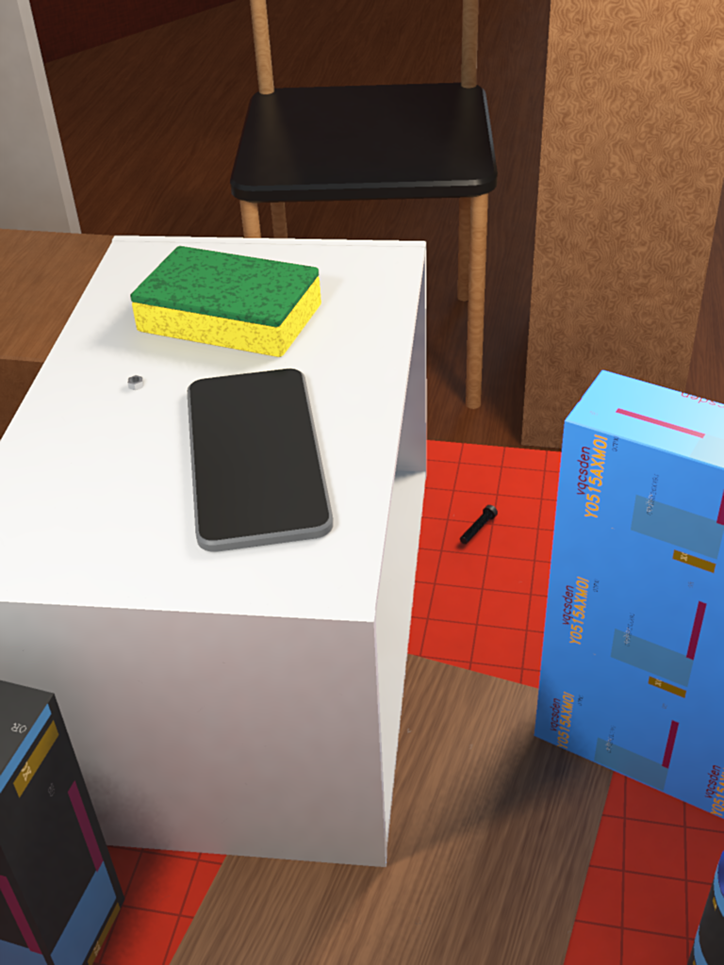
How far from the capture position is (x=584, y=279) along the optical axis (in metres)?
1.780

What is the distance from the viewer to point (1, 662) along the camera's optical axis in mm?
629

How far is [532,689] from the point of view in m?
0.828

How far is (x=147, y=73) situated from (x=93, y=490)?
10.202ft

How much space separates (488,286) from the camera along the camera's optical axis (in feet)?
7.997

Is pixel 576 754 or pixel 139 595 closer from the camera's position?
pixel 139 595

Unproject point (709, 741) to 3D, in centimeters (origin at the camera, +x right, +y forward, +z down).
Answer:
(21.7, 70.3, 16.1)

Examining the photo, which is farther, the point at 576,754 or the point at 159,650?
the point at 576,754

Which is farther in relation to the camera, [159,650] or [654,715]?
[654,715]

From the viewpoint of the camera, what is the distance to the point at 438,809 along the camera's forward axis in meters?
0.755

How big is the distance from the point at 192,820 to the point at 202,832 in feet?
0.046

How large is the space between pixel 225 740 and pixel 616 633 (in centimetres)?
24.4

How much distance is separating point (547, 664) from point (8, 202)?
5.869 ft

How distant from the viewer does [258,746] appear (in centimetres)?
65.4

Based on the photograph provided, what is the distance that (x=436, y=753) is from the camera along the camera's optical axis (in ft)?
2.589

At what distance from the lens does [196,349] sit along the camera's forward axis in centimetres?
76.8

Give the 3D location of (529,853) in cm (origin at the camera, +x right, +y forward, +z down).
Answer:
(10.8, 72.8, 24.0)

